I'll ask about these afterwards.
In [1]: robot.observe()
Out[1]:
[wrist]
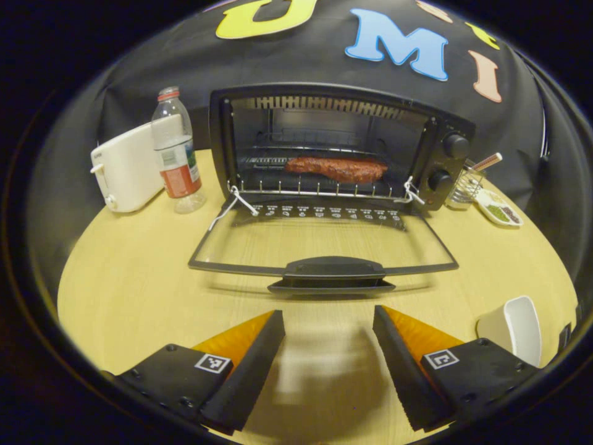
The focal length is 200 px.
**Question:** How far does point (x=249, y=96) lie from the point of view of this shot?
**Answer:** 6.7 inches

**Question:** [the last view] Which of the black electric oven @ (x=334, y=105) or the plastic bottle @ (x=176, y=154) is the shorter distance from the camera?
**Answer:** The black electric oven

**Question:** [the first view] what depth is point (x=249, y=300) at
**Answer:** 7.2 inches

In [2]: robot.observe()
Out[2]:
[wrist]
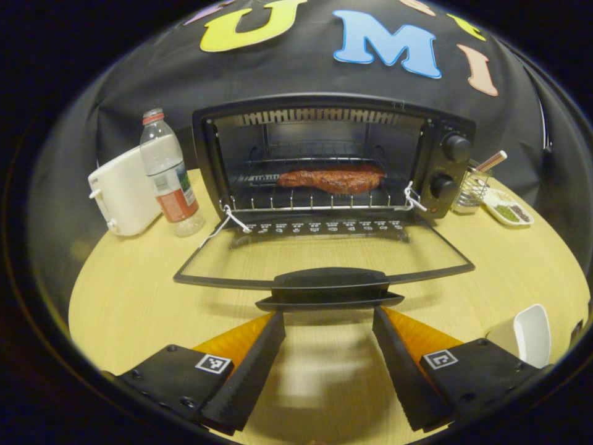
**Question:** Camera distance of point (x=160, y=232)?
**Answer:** 12.5 inches

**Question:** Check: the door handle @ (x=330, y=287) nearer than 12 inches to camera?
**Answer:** Yes

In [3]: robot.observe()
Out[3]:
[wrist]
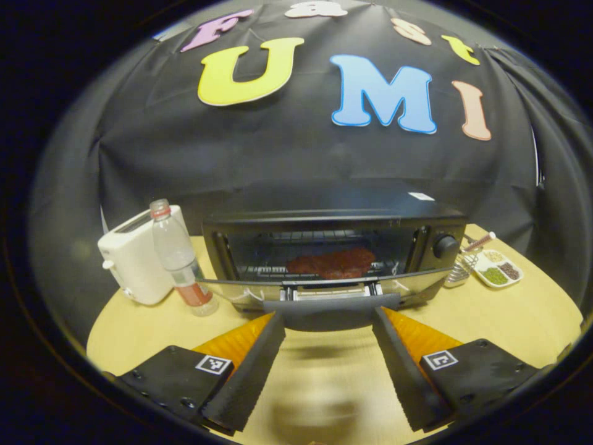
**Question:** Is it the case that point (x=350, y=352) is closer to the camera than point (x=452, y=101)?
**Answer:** Yes

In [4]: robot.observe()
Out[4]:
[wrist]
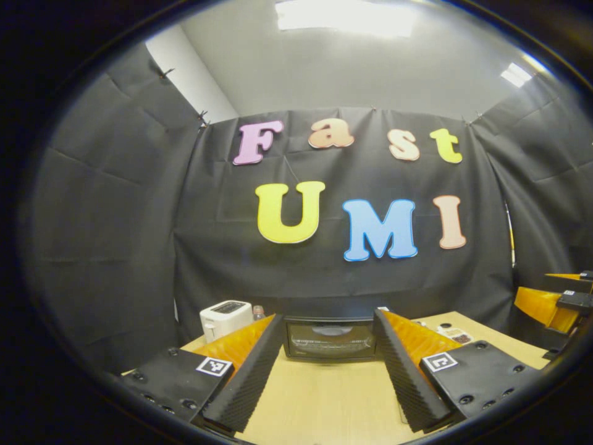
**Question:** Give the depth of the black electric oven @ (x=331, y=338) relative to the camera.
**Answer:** 19.6 inches

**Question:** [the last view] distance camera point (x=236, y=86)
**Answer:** 75.1 inches

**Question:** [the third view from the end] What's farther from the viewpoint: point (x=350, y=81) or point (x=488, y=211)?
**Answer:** Point (x=350, y=81)

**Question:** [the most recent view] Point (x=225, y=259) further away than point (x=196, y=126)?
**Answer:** No

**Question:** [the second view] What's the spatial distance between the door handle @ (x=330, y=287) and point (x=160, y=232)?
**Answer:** 13.7 inches

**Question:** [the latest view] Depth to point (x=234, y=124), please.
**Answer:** 49.3 inches

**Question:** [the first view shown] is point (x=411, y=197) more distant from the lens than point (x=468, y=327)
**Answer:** Yes

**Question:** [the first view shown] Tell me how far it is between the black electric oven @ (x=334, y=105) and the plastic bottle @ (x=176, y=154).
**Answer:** 8.7 inches

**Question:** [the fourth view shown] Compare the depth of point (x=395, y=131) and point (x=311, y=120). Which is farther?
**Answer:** Point (x=311, y=120)

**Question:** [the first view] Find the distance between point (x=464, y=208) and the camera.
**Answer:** 11.7 inches

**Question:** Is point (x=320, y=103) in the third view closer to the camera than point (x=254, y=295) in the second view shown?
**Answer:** No

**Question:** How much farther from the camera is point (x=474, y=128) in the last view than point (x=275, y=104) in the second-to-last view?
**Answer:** 14.4 inches

